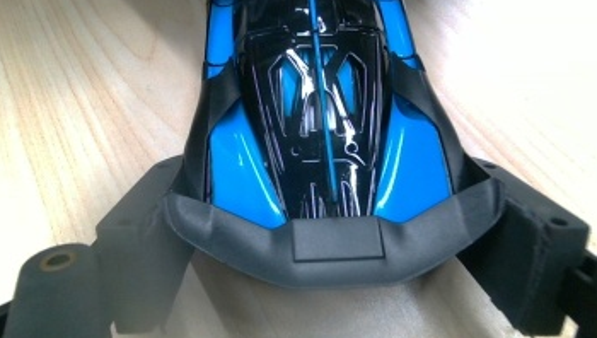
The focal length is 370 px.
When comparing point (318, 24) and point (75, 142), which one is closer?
point (318, 24)

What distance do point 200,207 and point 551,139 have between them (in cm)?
11.6

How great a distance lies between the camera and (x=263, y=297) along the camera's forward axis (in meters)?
0.097

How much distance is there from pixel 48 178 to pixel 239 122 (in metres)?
0.074

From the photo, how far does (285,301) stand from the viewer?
96 millimetres

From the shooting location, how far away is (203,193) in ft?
0.229

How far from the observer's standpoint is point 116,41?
14.0cm

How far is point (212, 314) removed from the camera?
0.310ft

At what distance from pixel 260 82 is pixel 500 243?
0.058 m

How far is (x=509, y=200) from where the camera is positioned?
69mm

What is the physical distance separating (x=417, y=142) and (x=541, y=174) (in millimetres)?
64

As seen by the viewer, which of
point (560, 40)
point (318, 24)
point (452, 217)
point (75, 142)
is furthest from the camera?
point (560, 40)

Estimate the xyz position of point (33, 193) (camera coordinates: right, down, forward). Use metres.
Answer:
(-0.080, 0.007, 0.109)

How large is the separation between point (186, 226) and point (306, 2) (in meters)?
0.068

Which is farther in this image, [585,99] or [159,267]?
[585,99]

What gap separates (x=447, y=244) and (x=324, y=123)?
32mm

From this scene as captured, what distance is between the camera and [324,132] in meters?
0.075

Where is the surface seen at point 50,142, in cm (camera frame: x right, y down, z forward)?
(-8.1, -0.9, 11.8)

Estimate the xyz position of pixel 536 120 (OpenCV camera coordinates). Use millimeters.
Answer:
(79, -16, 125)

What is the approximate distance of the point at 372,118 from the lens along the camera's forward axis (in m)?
0.083

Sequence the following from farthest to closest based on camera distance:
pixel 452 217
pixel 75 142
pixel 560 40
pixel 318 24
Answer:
pixel 560 40
pixel 75 142
pixel 318 24
pixel 452 217

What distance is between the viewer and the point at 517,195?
0.231ft

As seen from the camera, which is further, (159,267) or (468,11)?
(468,11)
